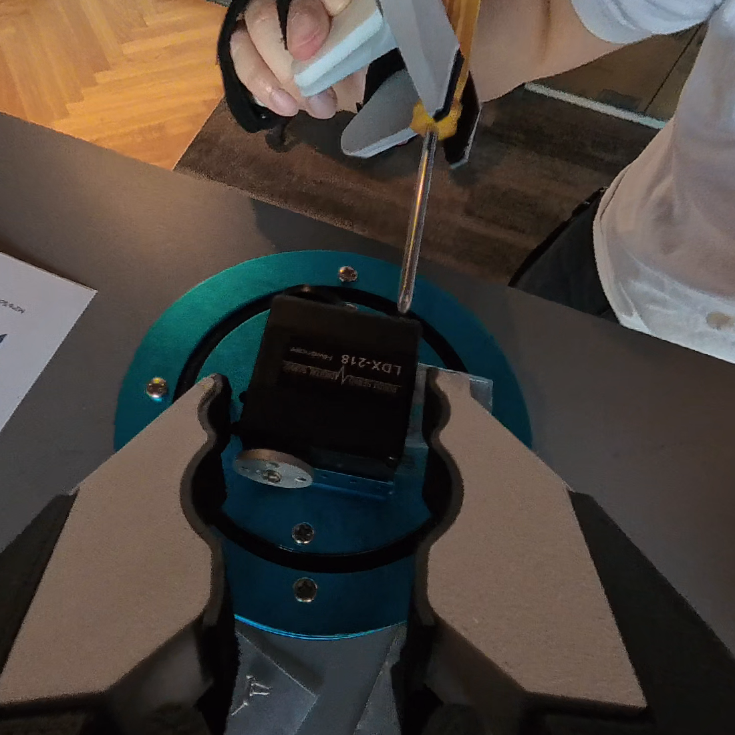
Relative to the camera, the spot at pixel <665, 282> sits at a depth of 0.519 metres.
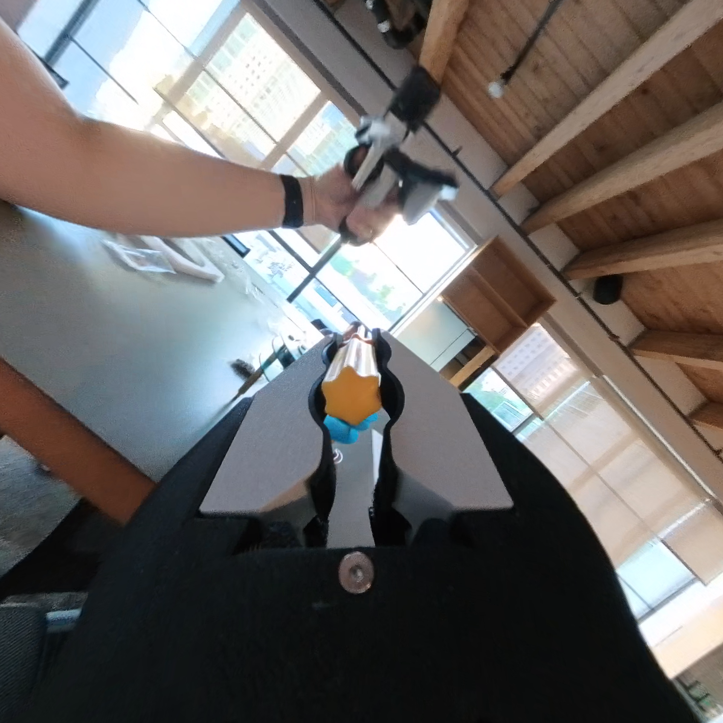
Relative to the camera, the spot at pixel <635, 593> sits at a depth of 4.497 metres.
